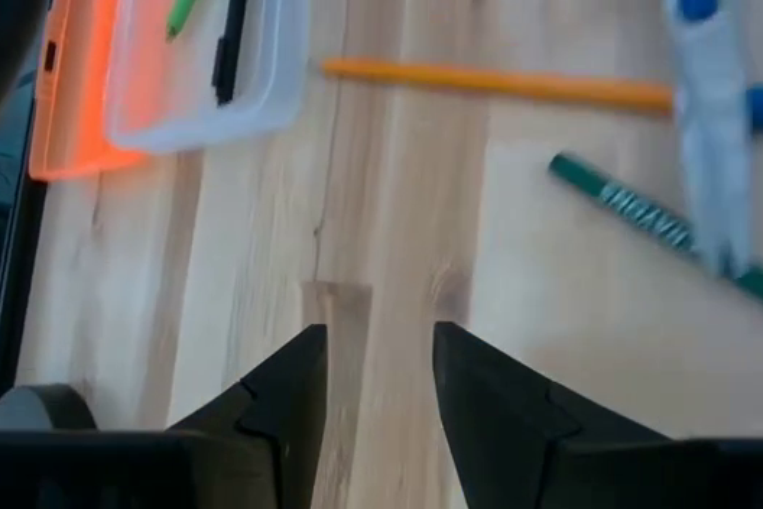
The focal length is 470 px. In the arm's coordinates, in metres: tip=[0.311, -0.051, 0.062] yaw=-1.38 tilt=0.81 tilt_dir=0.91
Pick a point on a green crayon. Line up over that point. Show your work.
Green crayon: pixel (648, 224)
Going straight down, the gripper lands at: (486, 355)
Error right in the picture ≈ 0.055 m
Error up in the picture ≈ 0.038 m
Picture right, in the arm's axes = (cos(yaw), sin(yaw)) = (cos(-1.38), sin(-1.38)) = (0.190, -0.982)
Picture up, in the arm's axes = (-sin(yaw), cos(yaw)) = (0.982, 0.190)
Move = error right * picture right + error up * picture up = 0.055 * (0.190, -0.982) + 0.038 * (0.982, 0.190) = (0.048, -0.047) m
Goal = tip + move = (0.311, -0.051) + (0.048, -0.047) = (0.359, -0.098) m
Length of the move = sqrt(0.048^2 + (-0.047)^2) = 0.067 m
Lined up already (within 0.02 m)? 0.067 >= 0.02, so no
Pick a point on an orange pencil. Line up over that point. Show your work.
Orange pencil: pixel (496, 84)
Going straight down, the gripper lands at: (486, 355)
Error right in the picture ≈ 0.014 m
Error up in the picture ≈ 0.101 m
Picture right, in the arm's axes = (cos(yaw), sin(yaw)) = (cos(-1.38), sin(-1.38)) = (0.190, -0.982)
Picture up, in the arm's axes = (-sin(yaw), cos(yaw)) = (0.982, 0.190)
Move = error right * picture right + error up * picture up = 0.014 * (0.190, -0.982) + 0.101 * (0.982, 0.190) = (0.102, 0.005) m
Goal = tip + move = (0.311, -0.051) + (0.102, 0.005) = (0.413, -0.046) m
Length of the move = sqrt(0.102^2 + 0.005^2) = 0.102 m
Lined up already (within 0.02 m)? 0.102 >= 0.02, so no
